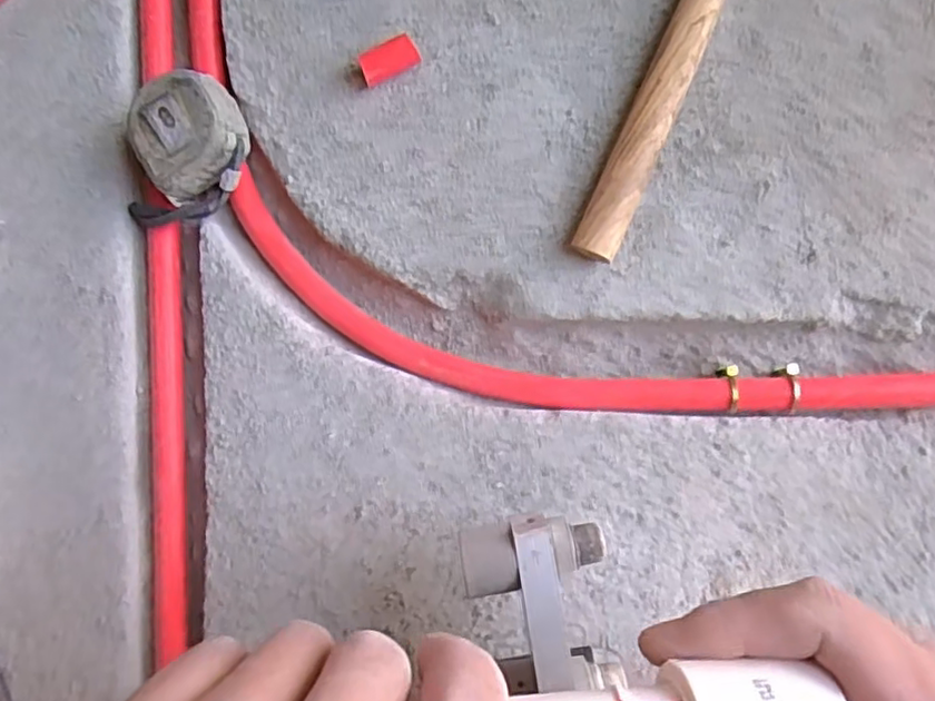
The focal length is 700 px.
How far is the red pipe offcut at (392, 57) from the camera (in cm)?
43.4
